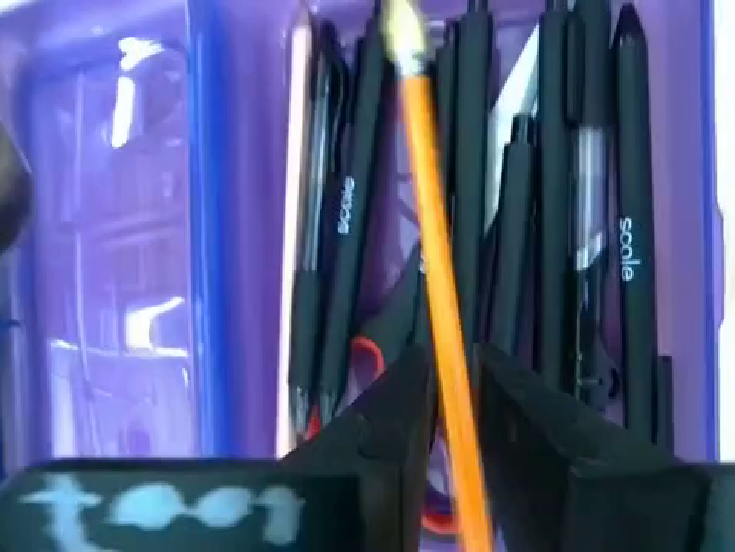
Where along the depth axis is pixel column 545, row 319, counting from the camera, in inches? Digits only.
5.0

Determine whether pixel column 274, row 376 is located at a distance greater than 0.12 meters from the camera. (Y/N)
Y

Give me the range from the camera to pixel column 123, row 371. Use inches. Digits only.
8.1

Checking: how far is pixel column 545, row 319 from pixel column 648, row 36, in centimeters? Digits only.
8.6

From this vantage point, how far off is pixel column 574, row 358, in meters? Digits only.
0.128

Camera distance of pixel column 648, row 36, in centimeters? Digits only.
13.4

